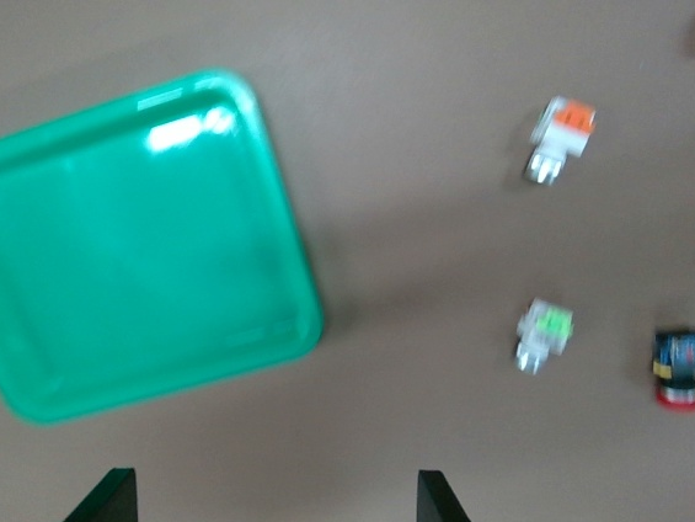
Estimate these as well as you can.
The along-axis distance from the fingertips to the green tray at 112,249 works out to 0.304 meters.
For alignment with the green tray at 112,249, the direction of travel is left.
